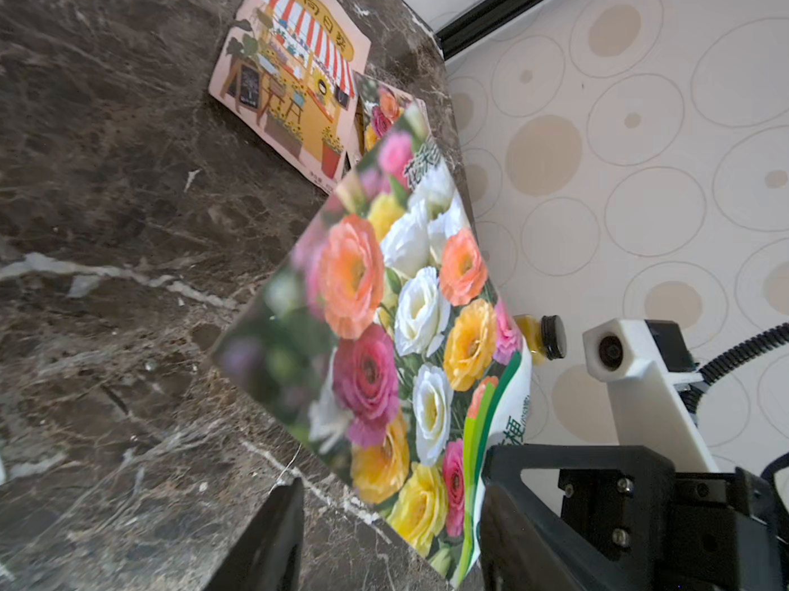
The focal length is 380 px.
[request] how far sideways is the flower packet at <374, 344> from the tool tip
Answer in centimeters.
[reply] left 0.4 centimetres
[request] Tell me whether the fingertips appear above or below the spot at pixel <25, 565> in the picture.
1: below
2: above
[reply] 2
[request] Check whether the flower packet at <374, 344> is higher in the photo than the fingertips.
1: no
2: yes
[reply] 2
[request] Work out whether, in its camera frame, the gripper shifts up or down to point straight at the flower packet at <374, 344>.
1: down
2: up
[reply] 2
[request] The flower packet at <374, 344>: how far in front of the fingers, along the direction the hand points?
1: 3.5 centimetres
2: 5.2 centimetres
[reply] 1
